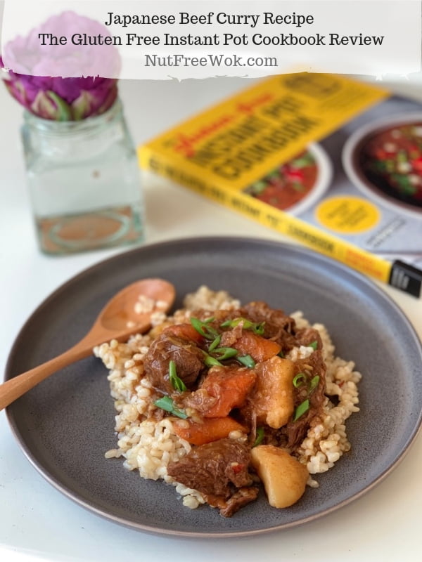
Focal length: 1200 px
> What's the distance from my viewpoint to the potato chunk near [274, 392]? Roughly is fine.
27in.
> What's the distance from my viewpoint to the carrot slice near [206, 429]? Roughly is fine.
27in.
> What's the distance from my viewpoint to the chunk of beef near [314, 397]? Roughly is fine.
28in.
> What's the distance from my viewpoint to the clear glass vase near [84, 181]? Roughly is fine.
33in.
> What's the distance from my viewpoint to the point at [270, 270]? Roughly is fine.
33in.
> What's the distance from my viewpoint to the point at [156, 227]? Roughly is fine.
35in.
